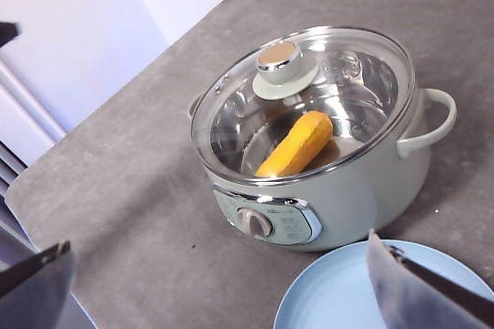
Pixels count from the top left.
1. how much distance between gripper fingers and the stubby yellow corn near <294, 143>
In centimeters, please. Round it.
36 cm in a straight line.
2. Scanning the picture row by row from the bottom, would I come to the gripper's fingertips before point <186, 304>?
No.
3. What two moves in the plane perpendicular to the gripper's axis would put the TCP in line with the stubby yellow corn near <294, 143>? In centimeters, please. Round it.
It's 8 cm to the right and 7 cm down.
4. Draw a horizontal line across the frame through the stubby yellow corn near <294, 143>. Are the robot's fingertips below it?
Yes.
